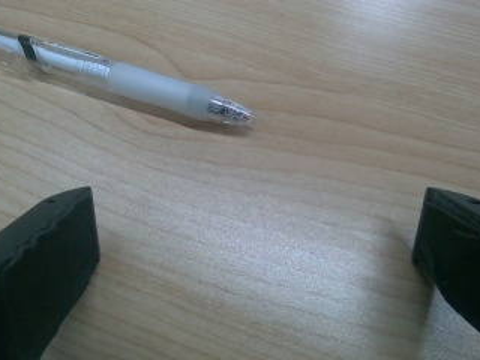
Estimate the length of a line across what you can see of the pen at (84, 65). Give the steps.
True span: about 1.2 cm
Edges: (80, 83), (88, 51)
Apparent span = sqrt((88 - 80)^2 + (83 - 51)^2) = 33 px
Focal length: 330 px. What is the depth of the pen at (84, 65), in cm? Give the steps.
Distance from the camera = focal length * true span / apparent span = 330 * 1.2 / 33 = 12.0 cm
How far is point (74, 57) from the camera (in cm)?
12.1
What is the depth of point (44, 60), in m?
0.122
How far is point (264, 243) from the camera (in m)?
0.099
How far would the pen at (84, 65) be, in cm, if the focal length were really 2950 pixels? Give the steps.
Distance from the camera = focal length * true span / apparent span = 2950 * 1.2 / 33 = 107.3 cm
